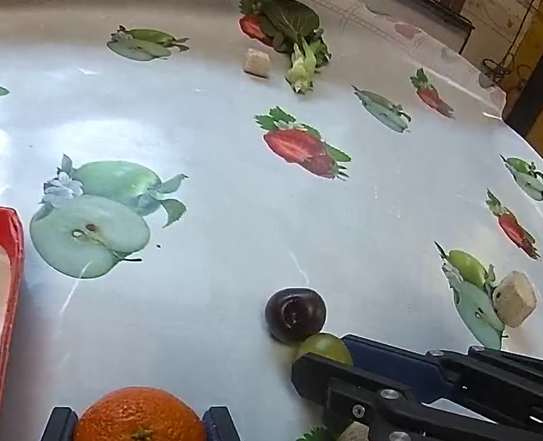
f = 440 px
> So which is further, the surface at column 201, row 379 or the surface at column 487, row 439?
The more distant is the surface at column 201, row 379.
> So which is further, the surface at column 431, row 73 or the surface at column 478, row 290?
The more distant is the surface at column 431, row 73.
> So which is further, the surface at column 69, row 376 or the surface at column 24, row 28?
The more distant is the surface at column 24, row 28.
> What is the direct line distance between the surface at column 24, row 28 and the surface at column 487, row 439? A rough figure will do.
I get 47 cm.
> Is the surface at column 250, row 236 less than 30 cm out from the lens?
yes
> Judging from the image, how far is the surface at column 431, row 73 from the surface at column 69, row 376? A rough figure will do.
It's about 65 cm.
